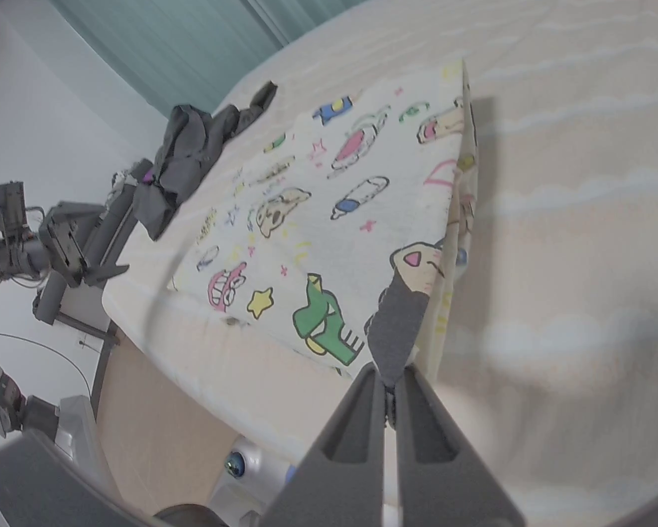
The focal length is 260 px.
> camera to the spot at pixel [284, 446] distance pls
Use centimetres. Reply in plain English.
Seen from the camera, the spot at pixel [284, 446] lies at a depth of 15.2 cm.
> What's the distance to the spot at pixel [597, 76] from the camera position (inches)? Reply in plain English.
In this image, the depth of the spot at pixel [597, 76] is roughly 3.8 in.
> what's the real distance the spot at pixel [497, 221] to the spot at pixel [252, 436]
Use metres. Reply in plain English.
In the real scene, the spot at pixel [497, 221] and the spot at pixel [252, 436] are separated by 0.217 m, point to point.
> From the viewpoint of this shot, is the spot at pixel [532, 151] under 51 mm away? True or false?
false
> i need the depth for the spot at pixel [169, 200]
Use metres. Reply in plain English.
In this image, the depth of the spot at pixel [169, 200] is roughly 0.559 m.
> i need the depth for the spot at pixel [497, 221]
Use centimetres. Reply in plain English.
The spot at pixel [497, 221] is at a depth of 12.2 cm.
